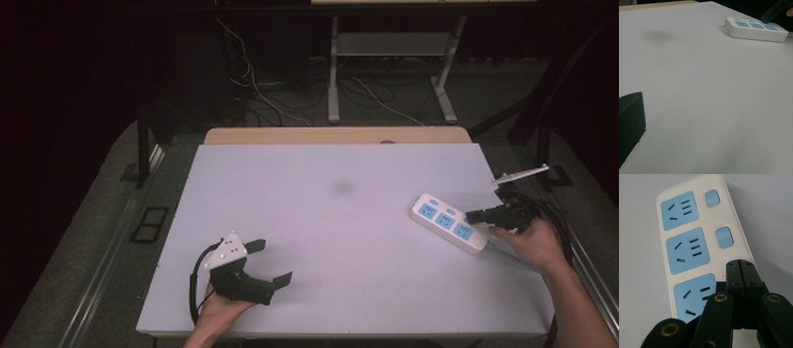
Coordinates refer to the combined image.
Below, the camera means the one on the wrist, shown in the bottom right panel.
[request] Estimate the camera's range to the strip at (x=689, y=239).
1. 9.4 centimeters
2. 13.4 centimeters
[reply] 2.
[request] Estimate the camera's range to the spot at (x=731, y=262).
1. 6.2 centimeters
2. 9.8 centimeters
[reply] 2.
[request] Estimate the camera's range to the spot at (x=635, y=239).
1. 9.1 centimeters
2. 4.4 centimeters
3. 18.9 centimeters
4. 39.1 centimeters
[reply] 3.
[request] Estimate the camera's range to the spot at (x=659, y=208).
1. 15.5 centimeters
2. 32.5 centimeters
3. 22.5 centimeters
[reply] 1.
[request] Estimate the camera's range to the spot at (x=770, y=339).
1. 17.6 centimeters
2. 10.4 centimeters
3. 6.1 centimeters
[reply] 3.
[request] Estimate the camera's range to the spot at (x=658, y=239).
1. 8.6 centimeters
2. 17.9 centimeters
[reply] 2.
